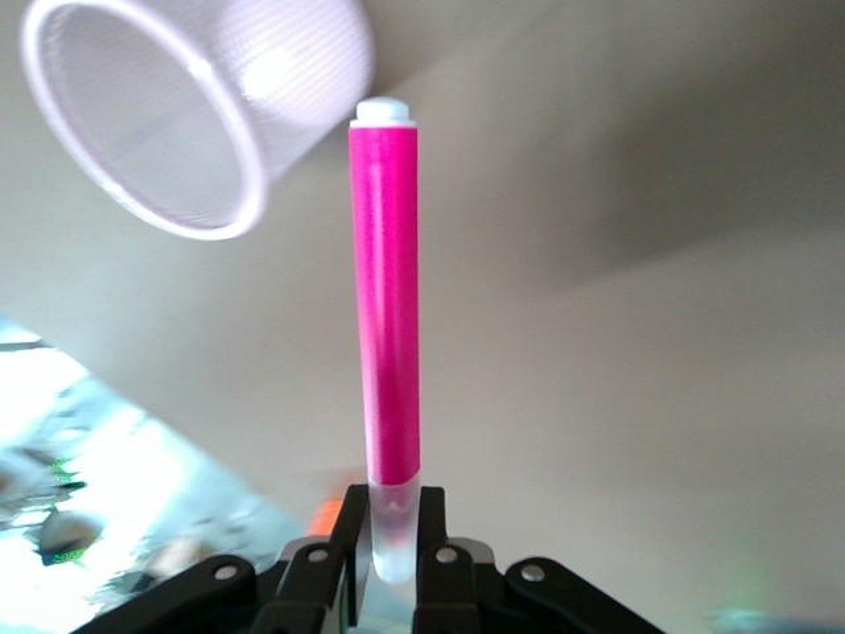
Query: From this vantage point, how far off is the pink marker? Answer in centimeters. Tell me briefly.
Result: Approximately 10.6 cm.
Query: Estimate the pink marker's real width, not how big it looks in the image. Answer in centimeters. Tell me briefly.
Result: 1.4 cm or so.
